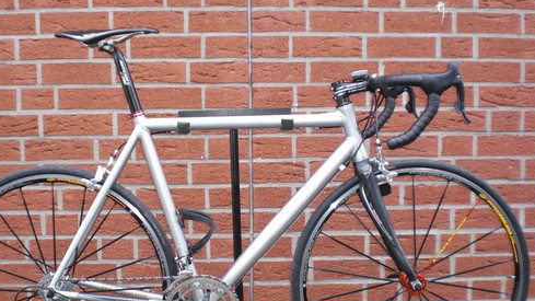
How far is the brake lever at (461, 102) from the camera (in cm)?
157.7
